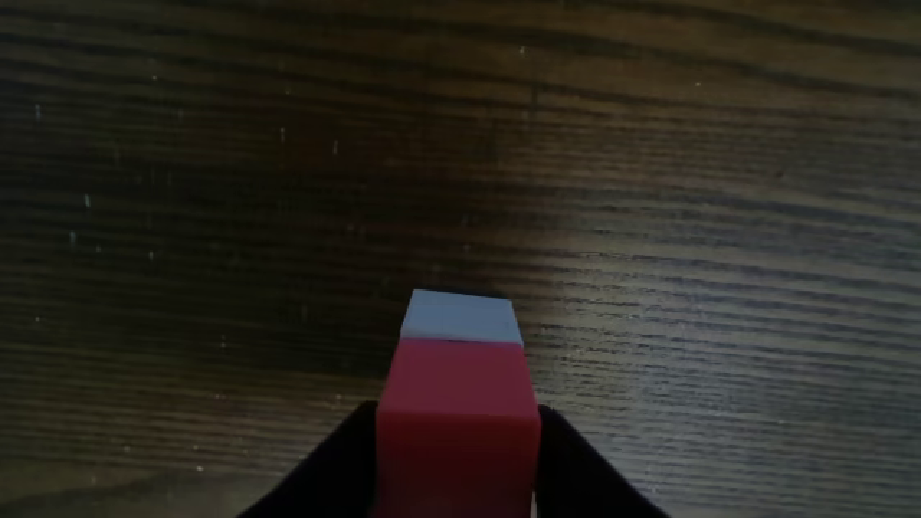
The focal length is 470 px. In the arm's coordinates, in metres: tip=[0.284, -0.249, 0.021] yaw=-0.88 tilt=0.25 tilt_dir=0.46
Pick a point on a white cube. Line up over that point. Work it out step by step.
White cube: at (461, 317)
Where the gripper would land: (451, 432)
Offset right in the image ≈ 0.002 m
Offset up in the image ≈ 0.020 m
Image right, in the arm's axes = (cos(yaw), sin(yaw)) = (cos(-0.88), sin(-0.88)) = (0.637, -0.771)
Image up, in the arm's axes = (-sin(yaw), cos(yaw)) = (0.771, 0.637)
Move = offset right × image right + offset up × image up = 0.002 × (0.637, -0.771) + 0.020 × (0.771, 0.637) = (0.017, 0.011) m
Goal = tip + move = (0.284, -0.249) + (0.017, 0.011) = (0.301, -0.238) m
Length of the move = √(0.017² + 0.011²) = 0.02025 m
Lined up before the move (within 0.02 m)? 0.02025 ≥ 0.02, so no
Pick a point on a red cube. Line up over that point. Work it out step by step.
Red cube: at (459, 441)
Where the gripper would land: (451, 432)
Offset right in the image ≈ 0.002 m
Offset up in the image ≈ 0.013 m
Image right, in the arm's axes = (cos(yaw), sin(yaw)) = (cos(-0.88), sin(-0.88)) = (0.637, -0.771)
Image up, in the arm's axes = (-sin(yaw), cos(yaw)) = (0.771, 0.637)
Move = offset right × image right + offset up × image up = 0.002 × (0.637, -0.771) + 0.013 × (0.771, 0.637) = (0.011, 0.007) m
Goal = tip + move = (0.284, -0.249) + (0.011, 0.007) = (0.295, -0.242) m
Length of the move = √(0.011² + 0.007²) = 0.013 m
Lined up before the move (within 0.02 m)? 0.013 < 0.02, so yes
